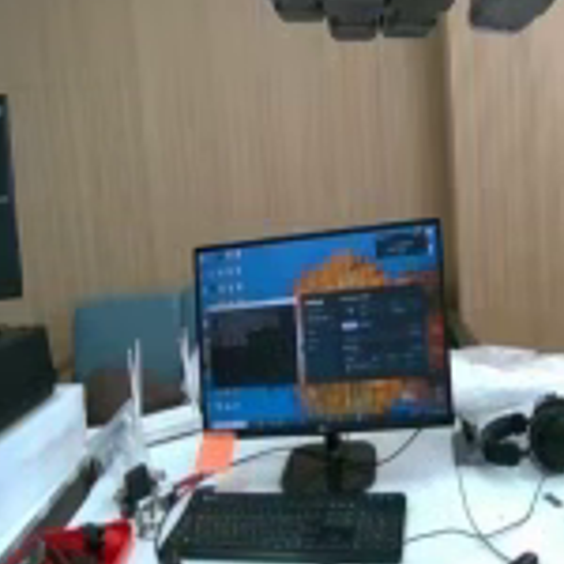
the monitor near (x=325, y=336) / the keyboard near (x=287, y=524) distance (meters): 0.29
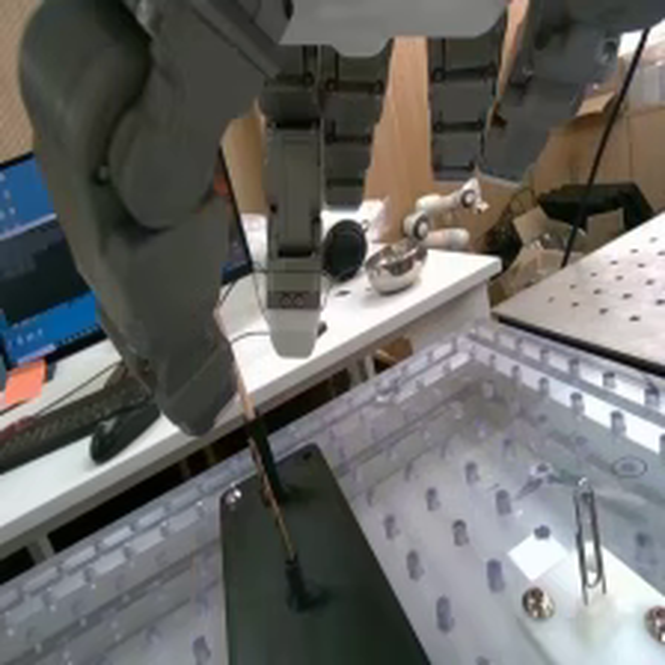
the point at (x=553, y=541) / the black plate near (x=319, y=571) distance (meters): 0.10
